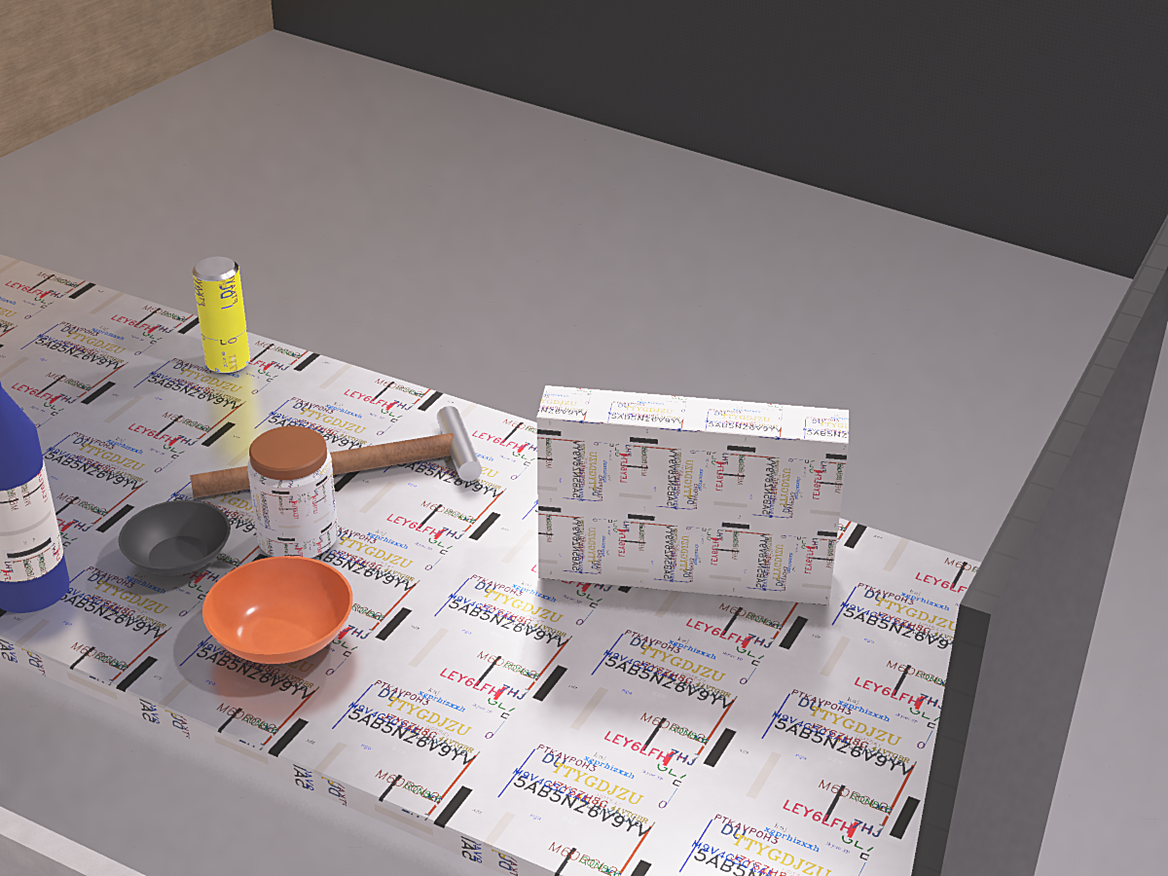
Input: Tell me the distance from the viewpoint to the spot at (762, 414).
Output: approximately 1.62 metres
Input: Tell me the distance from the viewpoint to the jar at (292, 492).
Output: approximately 1.69 metres
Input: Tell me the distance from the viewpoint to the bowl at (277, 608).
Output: approximately 1.68 metres
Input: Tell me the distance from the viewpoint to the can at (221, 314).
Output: approximately 1.98 metres
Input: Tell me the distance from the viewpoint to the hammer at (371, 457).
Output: approximately 1.86 metres
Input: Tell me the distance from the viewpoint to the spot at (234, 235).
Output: approximately 4.24 metres
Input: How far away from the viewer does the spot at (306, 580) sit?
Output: approximately 1.69 metres
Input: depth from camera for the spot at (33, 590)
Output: approximately 1.67 metres
